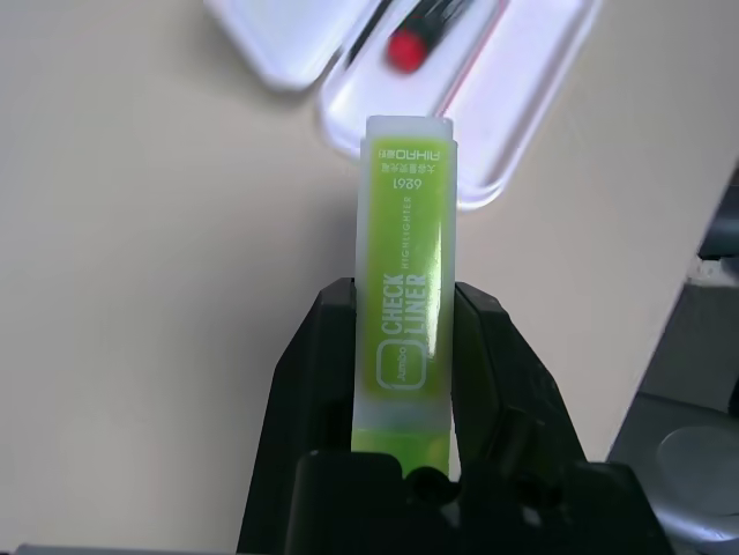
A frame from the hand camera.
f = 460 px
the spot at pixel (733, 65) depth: 216 mm.
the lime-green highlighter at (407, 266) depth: 108 mm.
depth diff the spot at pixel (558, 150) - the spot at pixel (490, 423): 123 mm.
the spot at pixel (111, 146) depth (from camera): 194 mm.
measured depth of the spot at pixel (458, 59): 207 mm.
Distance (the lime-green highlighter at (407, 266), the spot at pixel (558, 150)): 133 mm.
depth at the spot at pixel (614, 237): 194 mm.
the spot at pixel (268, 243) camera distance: 187 mm.
